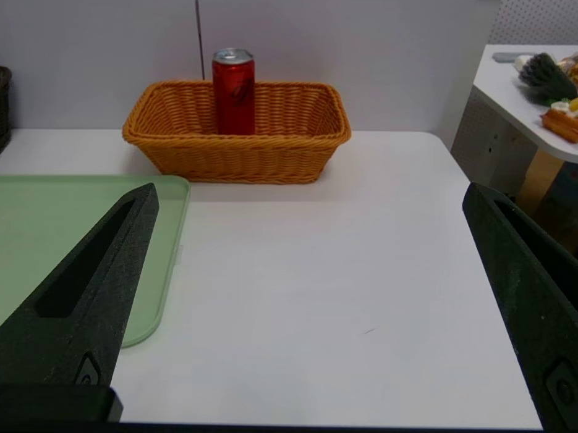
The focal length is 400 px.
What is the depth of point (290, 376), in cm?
34.9
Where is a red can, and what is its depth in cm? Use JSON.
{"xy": [231, 66], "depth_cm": 50.3}
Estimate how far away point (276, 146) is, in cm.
49.7
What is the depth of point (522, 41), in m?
1.309
